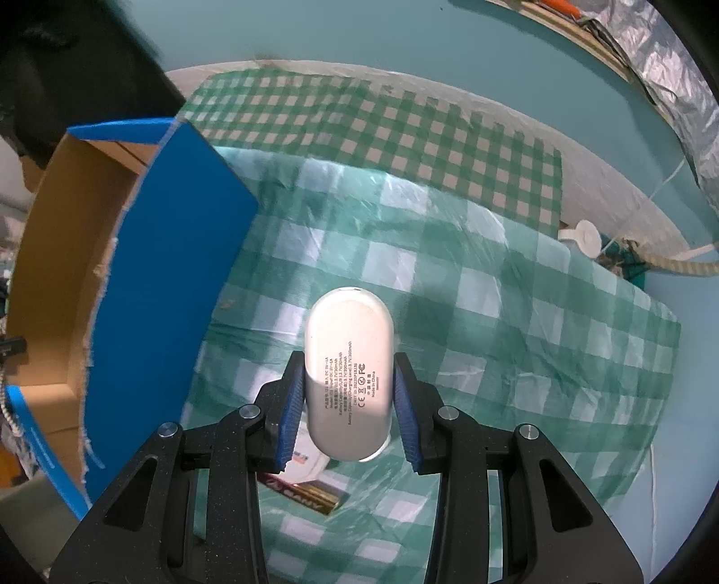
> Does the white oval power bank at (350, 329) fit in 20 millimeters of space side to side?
No
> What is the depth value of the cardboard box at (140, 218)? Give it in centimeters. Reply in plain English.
From the viewpoint of this photo, the cardboard box at (140, 218) is 10.1 centimeters away.
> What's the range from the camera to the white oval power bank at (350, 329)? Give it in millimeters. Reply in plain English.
Relative to the camera, the white oval power bank at (350, 329) sits at a depth of 101 millimeters.
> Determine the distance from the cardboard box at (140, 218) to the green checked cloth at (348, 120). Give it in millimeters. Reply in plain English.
Measured point to point, the cardboard box at (140, 218) and the green checked cloth at (348, 120) are 605 millimeters apart.
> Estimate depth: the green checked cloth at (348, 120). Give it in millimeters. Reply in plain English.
Measured from the camera, the green checked cloth at (348, 120) is 570 millimeters away.
